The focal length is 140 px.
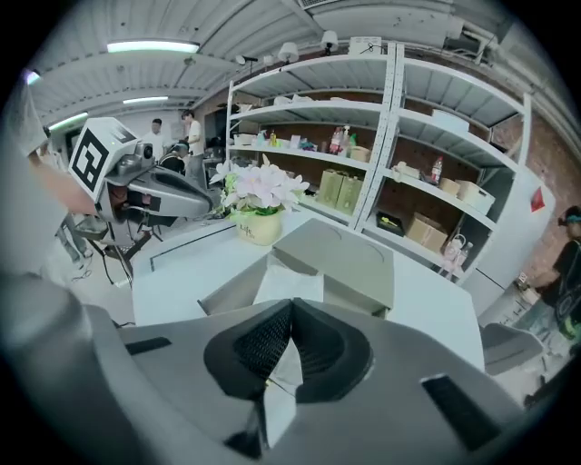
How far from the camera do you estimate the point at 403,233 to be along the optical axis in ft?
2.85

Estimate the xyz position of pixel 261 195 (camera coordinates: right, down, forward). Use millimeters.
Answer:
(-52, -66, 238)

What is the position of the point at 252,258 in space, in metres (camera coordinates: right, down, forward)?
(-0.085, 0.057, 0.295)

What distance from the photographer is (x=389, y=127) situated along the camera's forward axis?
63.5 cm

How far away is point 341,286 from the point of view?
0.21 m

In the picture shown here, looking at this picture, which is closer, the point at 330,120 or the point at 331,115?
the point at 331,115

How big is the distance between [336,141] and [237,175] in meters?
1.02

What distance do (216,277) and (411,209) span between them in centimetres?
173.1

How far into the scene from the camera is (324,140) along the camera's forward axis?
58.67 inches

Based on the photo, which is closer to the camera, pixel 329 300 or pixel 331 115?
pixel 329 300

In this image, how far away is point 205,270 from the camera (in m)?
0.25

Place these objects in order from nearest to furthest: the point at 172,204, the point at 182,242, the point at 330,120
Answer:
the point at 172,204, the point at 182,242, the point at 330,120

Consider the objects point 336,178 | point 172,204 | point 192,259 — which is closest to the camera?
point 172,204

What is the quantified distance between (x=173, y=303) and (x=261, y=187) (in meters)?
0.26

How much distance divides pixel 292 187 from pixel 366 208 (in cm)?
87.0

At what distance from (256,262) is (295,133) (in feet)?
6.67

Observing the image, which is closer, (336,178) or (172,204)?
(172,204)

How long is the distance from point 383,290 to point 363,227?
0.92 metres

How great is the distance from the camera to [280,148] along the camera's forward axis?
1.22m

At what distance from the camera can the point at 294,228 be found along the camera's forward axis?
16.88 inches

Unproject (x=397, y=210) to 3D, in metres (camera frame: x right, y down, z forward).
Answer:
(1.159, -0.247, 1.279)

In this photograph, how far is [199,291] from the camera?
20.5 cm

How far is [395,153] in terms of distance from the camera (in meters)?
1.08
